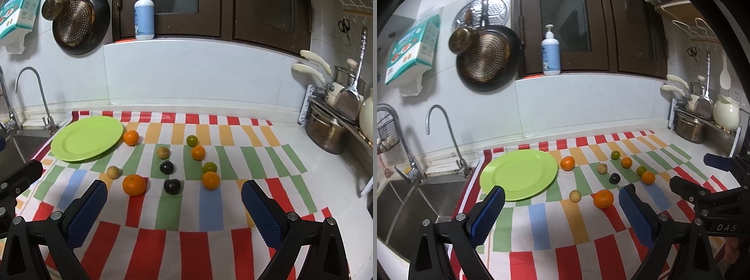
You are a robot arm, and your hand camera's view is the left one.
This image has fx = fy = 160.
Ranking the green plate at column 76, row 146 and the striped cloth at column 193, row 217 by depth, the farther comes out as the green plate.
Side to side, the width of the big orange at column 133, row 184 is about 4 cm.
